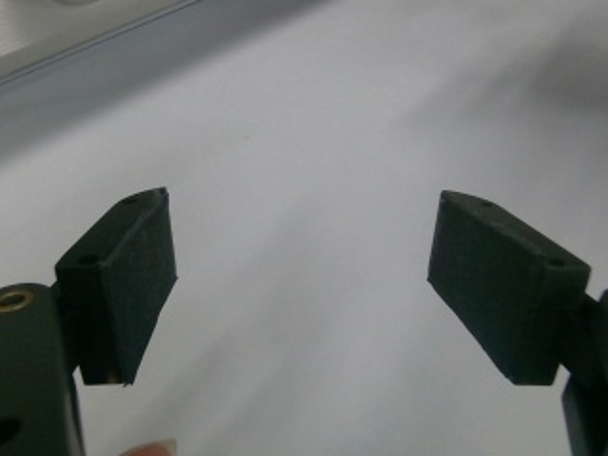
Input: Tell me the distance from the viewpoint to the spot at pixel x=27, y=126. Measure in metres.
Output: About 0.184 m
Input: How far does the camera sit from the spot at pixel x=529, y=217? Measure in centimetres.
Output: About 21.4 cm
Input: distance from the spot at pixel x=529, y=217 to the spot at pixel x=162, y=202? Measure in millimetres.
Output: About 187 mm
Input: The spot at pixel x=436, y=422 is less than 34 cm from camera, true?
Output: Yes
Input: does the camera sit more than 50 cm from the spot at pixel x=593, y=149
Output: No
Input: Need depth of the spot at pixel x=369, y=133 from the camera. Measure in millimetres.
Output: About 223 mm
